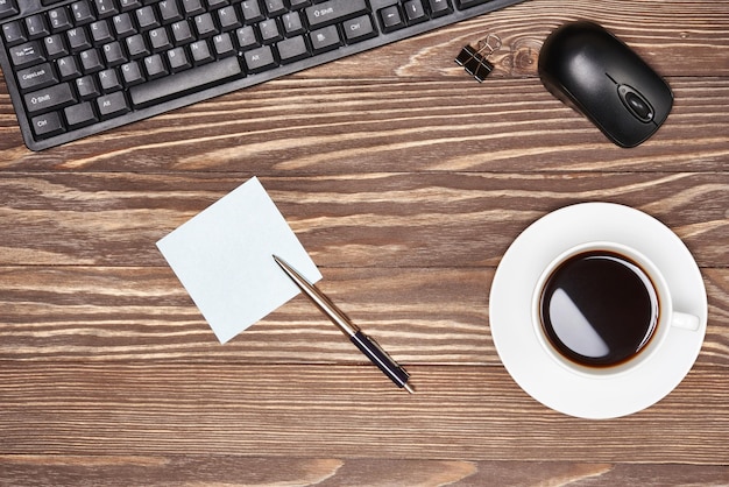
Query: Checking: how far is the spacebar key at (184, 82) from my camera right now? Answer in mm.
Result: Somewhere near 852 millimeters.
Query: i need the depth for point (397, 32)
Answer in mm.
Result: Looks like 849 millimeters.
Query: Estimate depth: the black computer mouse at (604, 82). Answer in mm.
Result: Close to 827 millimeters.
